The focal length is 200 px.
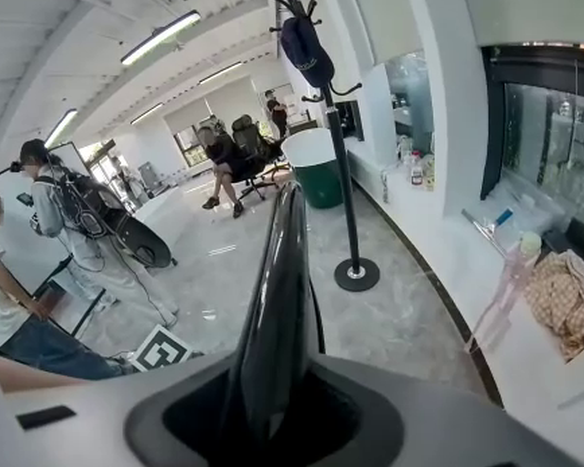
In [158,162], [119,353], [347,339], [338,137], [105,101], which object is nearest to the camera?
[338,137]

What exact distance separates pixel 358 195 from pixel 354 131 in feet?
3.26

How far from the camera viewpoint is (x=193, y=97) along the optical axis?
406.2cm

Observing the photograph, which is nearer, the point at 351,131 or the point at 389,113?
the point at 389,113

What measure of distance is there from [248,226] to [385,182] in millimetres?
1520

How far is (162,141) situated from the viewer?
14.085ft

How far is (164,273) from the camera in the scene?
6.686ft

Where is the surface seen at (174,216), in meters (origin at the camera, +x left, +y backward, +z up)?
(1.783, -2.795, 0.294)

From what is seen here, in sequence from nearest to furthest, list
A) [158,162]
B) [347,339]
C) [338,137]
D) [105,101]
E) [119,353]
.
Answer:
[338,137] → [347,339] → [119,353] → [105,101] → [158,162]

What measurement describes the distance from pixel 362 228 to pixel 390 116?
925 millimetres

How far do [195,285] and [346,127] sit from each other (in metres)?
2.76

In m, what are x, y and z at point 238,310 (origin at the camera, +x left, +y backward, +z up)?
(0.370, -1.340, -0.543)

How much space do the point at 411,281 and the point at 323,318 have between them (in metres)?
0.59

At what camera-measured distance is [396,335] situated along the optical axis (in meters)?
0.93

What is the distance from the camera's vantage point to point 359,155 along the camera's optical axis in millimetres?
1953

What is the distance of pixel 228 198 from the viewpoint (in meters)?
3.15

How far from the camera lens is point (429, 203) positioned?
1.00m

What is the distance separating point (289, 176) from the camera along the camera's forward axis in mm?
3297

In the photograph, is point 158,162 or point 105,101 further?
point 158,162

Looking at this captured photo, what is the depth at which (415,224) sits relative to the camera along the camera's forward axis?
1.21m

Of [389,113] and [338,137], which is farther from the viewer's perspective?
[389,113]

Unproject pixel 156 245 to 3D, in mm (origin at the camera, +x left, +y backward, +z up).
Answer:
(954, -1252, -74)

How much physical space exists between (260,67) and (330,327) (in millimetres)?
5456
